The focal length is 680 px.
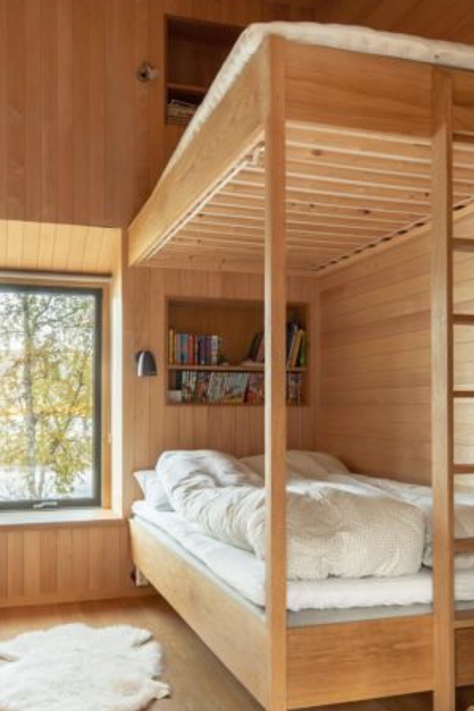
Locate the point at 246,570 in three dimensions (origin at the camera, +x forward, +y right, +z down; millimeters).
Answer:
(2130, 31, 700)

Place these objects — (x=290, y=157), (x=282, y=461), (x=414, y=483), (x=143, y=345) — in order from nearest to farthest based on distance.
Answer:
1. (x=282, y=461)
2. (x=290, y=157)
3. (x=414, y=483)
4. (x=143, y=345)

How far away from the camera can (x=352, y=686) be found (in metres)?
1.93

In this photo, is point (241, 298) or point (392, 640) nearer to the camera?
point (392, 640)

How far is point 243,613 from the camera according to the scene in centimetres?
204

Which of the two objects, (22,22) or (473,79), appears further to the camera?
(22,22)

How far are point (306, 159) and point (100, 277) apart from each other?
2320 millimetres

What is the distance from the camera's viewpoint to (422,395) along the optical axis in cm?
350

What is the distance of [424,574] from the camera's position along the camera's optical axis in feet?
7.06

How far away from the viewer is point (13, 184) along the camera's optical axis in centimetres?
378

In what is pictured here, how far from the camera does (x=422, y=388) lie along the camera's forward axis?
3500mm

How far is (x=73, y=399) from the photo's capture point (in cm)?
433

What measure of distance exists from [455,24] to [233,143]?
174 cm

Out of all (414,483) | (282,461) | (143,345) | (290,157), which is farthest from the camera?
(143,345)

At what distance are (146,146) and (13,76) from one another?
2.63 ft

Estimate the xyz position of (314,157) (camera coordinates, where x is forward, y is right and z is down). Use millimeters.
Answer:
(2381, 254, -649)

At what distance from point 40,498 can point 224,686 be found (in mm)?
2057

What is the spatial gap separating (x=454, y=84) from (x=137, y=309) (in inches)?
91.8

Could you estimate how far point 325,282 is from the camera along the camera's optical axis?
4440 millimetres

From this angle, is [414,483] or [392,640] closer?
[392,640]

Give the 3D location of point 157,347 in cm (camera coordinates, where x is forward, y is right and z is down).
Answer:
(412, -48, -4)

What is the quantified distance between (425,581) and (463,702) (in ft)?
2.45

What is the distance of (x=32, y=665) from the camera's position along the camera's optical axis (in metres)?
2.73
